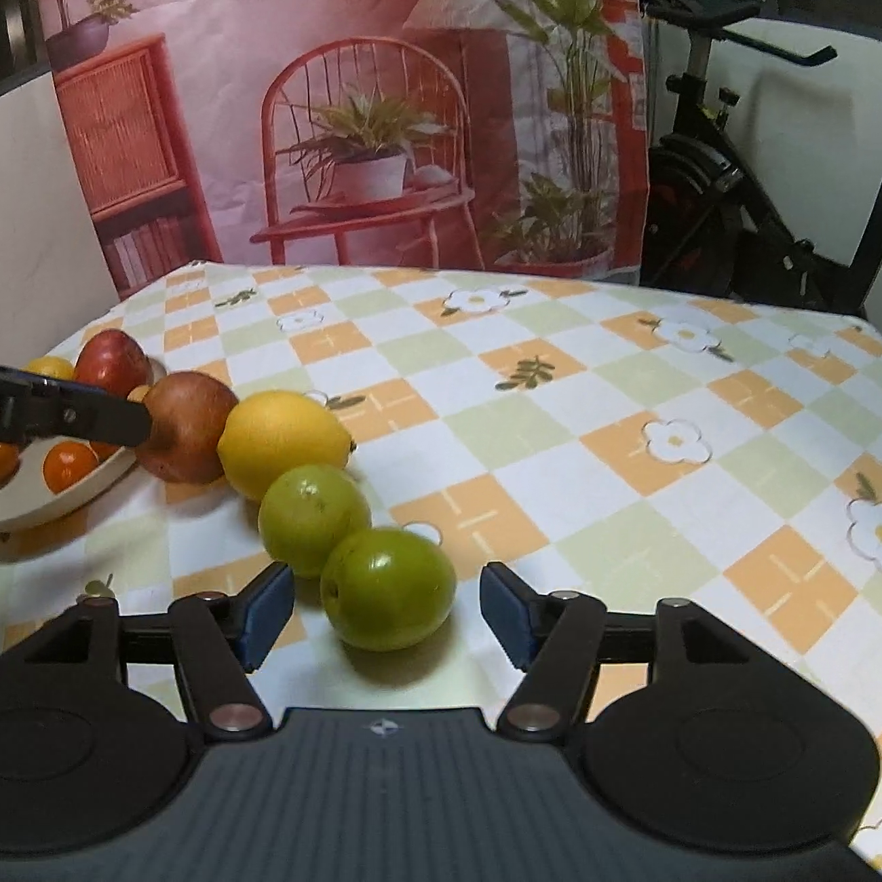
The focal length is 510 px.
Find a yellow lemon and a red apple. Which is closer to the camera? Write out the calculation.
Yellow lemon: at (275, 433), depth ≈ 22.2 cm
Red apple: at (113, 362), depth ≈ 30.9 cm
Compare the depths: 22.2 < 30.9
Answer: yellow lemon
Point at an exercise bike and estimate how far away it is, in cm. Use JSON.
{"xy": [716, 237], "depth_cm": 96.5}
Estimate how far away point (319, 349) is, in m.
0.382
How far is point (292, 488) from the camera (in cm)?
19.7
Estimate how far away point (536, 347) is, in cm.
34.2
